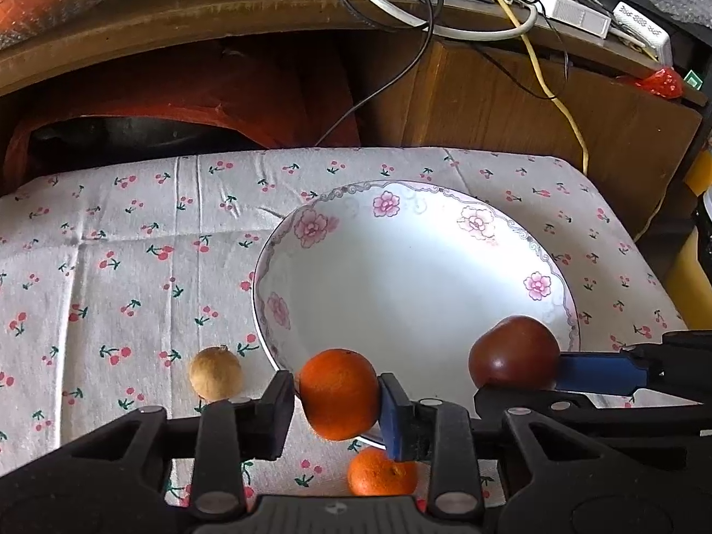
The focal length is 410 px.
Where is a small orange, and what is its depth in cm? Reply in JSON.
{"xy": [340, 394], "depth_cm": 13.4}
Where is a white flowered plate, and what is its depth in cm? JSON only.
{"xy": [398, 273], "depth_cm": 25.0}
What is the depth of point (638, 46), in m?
0.412
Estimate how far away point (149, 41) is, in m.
0.201
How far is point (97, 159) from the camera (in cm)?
32.3
